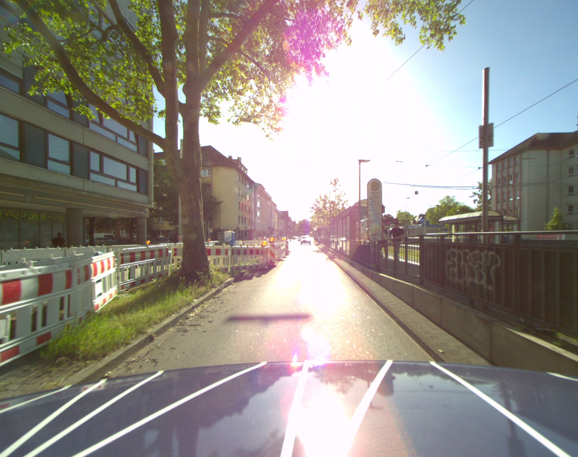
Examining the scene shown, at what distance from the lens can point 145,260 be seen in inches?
270

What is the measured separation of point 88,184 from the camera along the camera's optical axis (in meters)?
14.2

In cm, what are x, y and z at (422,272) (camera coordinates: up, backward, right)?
(-82, -428, 248)

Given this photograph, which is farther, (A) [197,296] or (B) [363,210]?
(B) [363,210]

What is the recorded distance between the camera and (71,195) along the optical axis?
43.5 ft

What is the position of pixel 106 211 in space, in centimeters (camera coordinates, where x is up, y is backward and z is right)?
(97, -1545, -1074)

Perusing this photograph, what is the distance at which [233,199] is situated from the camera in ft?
149

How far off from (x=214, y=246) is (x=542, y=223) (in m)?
55.5

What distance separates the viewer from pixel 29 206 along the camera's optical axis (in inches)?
462

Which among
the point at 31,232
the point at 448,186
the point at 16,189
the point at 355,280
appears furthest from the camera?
the point at 448,186

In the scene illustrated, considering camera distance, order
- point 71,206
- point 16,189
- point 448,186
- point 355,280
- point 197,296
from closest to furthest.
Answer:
point 197,296 < point 355,280 < point 16,189 < point 71,206 < point 448,186

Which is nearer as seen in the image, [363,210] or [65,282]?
[65,282]

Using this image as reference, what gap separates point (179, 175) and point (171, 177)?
0.22 meters

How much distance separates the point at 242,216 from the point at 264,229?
22.1m

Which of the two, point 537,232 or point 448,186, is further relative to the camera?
point 537,232

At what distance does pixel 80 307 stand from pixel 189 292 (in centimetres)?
245

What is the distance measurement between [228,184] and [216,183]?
2067 mm

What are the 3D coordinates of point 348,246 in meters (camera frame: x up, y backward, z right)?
(-0.98, -13.02, 3.28)

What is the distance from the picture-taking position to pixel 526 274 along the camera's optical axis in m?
2.15

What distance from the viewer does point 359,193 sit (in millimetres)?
10774

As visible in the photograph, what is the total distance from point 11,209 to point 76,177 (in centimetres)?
304

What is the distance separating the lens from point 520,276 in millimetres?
2142

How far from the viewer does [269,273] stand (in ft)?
36.4
